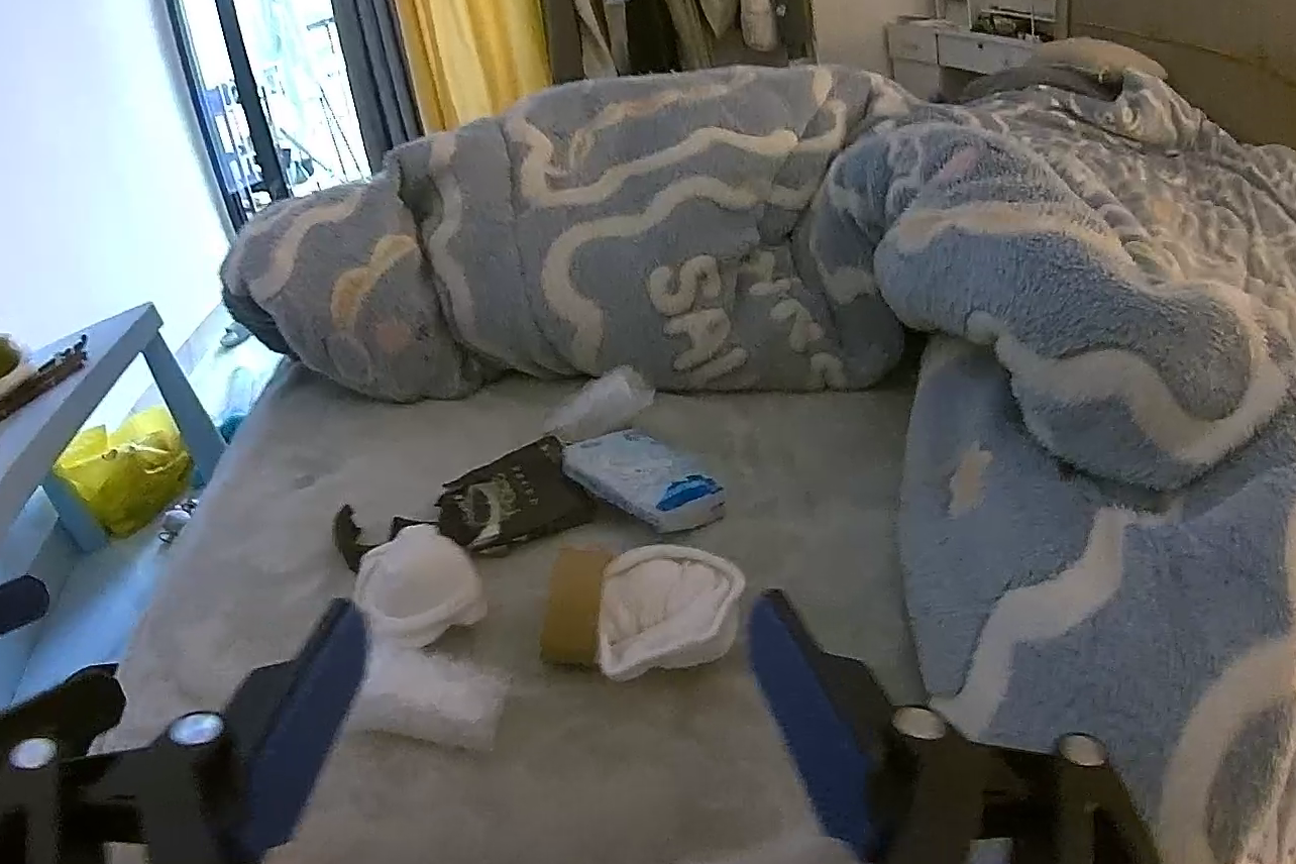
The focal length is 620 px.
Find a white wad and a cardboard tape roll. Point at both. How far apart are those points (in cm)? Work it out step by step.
White wad: at (421, 581), depth ~ 24.8 cm
Cardboard tape roll: at (574, 609), depth ~ 22.6 cm
Offset in the image plane ~ 6.3 cm
Depth offset = 24.8 - 22.6 = 2.2 cm
Straight-line distance = sqrt(offset in the image plane**2 + depth offset**2) = sqrt(6.3**2 + 2.2**2) = 6.7 cm
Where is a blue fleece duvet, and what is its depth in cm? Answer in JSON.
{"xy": [1063, 359], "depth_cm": 15.9}
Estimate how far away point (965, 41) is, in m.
1.397
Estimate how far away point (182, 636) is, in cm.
27.9
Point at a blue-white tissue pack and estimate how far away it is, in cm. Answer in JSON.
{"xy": [645, 477], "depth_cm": 29.8}
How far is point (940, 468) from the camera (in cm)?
24.1
